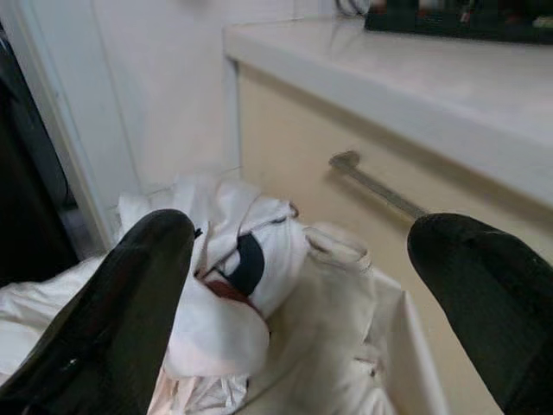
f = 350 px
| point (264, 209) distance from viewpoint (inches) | 14 |
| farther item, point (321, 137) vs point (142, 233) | point (321, 137) |
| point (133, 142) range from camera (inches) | 19 |
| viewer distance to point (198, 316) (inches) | 11 |
